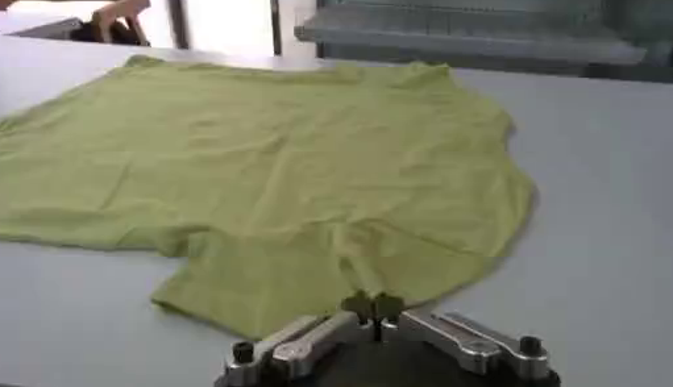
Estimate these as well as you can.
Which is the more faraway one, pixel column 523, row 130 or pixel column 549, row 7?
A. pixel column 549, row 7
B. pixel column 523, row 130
A
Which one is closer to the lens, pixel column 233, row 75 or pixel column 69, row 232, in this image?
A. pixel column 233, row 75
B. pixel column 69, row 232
B
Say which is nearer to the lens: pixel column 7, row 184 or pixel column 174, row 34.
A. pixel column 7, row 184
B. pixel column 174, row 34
A
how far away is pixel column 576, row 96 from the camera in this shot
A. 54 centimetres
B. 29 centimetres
A
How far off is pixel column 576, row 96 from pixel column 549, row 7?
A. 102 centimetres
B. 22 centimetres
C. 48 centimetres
A
